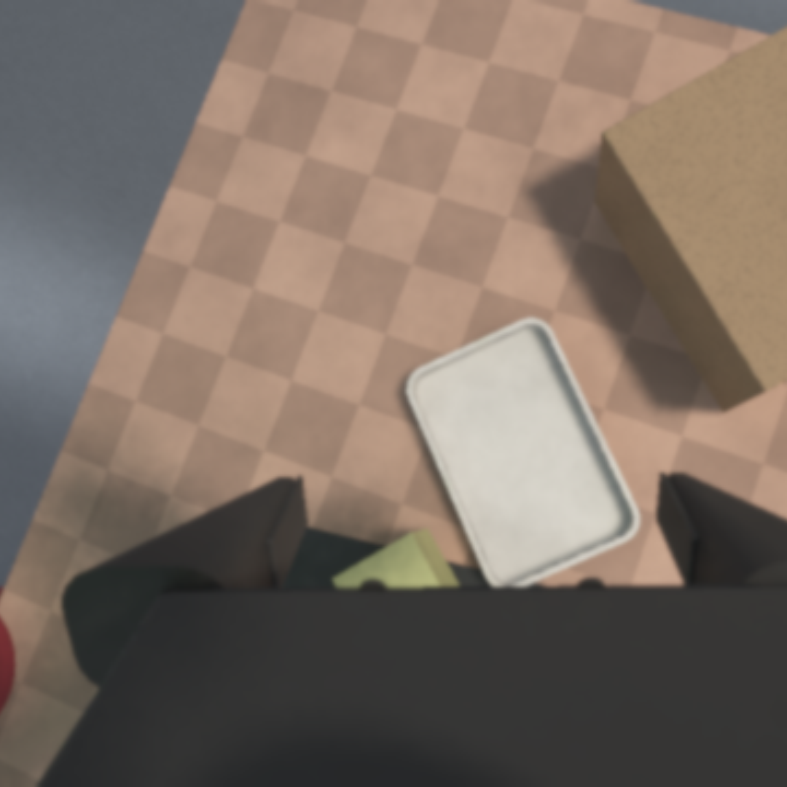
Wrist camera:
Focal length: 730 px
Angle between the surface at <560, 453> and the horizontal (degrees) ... 0°
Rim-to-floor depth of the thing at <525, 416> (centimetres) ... 1.5 cm
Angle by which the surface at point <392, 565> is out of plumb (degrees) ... 90°
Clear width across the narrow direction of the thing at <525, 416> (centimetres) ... 8.6 cm
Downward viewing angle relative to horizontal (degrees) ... 75°
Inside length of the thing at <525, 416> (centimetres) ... 13.1 cm
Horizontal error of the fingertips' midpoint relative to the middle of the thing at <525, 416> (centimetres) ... 2.4 cm
